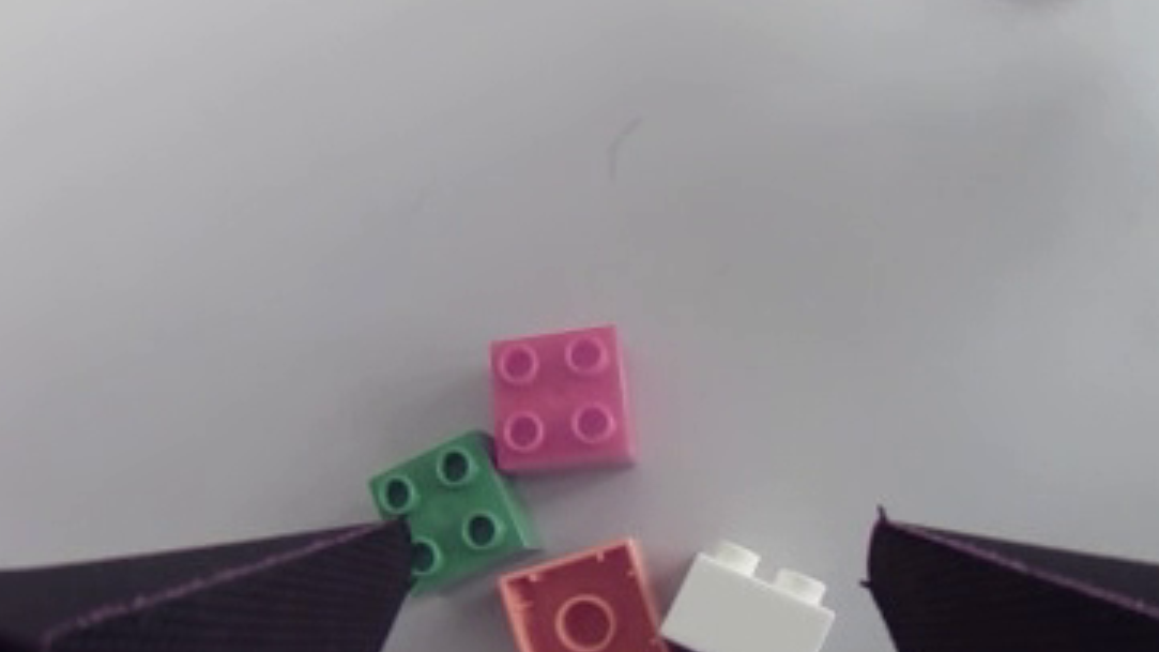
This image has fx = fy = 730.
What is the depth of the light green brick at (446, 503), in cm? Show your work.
Physical size ~ 3.2 cm
Endpoints: (424, 453), (481, 579)
Apparent size = sqrt((481 - 424)**2 + (579 - 453)**2) = 138 px
Depth = focal length * physical size / apparent size = 730 * 3.2 / 138 = 16.9 cm
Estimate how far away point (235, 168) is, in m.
0.223
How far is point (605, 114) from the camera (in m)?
0.210
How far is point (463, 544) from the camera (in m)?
0.159
